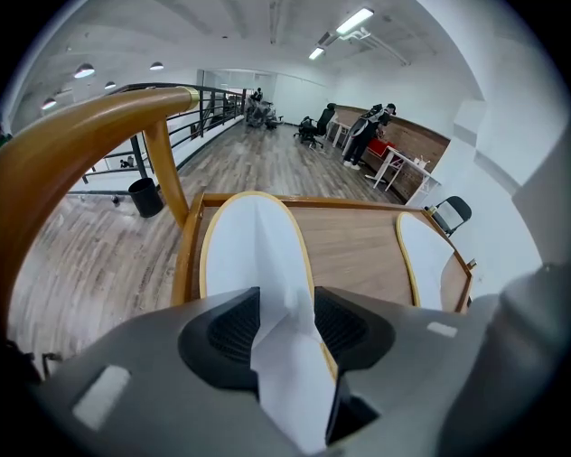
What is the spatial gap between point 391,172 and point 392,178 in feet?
0.448

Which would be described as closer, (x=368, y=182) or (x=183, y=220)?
(x=183, y=220)

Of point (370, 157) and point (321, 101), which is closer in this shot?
point (370, 157)

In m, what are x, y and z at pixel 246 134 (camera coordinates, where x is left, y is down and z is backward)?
(0.959, -2.284, -2.818)

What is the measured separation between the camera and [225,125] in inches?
113.76

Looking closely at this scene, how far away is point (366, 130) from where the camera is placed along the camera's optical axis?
196.4cm

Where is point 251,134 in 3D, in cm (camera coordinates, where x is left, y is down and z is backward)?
(84.4, -233.2, -289.3)

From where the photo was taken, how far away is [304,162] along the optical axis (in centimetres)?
219.0

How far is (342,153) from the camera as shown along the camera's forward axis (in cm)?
320.8

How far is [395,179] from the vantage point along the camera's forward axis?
7.390 ft

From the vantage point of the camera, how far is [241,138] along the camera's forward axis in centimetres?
251.7

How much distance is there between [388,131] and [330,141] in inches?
91.76

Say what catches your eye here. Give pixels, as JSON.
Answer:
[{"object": "brass-coloured rail", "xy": [87, 132]}]

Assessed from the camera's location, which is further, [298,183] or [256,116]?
[256,116]

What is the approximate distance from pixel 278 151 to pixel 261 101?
2487 mm

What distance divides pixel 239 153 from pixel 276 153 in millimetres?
633

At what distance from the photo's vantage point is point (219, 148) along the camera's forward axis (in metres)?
1.945

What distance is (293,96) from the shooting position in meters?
3.964
